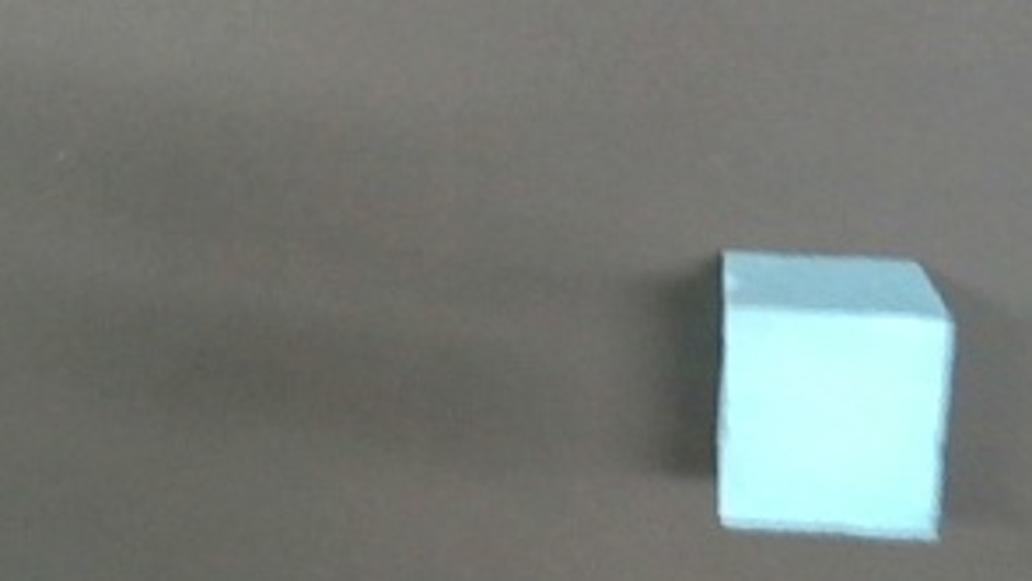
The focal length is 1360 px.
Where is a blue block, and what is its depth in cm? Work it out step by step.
Position in the image: (834, 344)
Edge pixels: (724, 390), (947, 401)
Size in pixels = sqrt((947 - 724)**2 + (401 - 390)**2) = 223 px
True size ~ 5.9 cm
Distance = focal length * true size / size in pixels = 1360 * 5.9 / 223 = 36.0 cm
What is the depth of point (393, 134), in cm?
41.9
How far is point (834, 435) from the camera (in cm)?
36.5
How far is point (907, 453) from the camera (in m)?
0.364
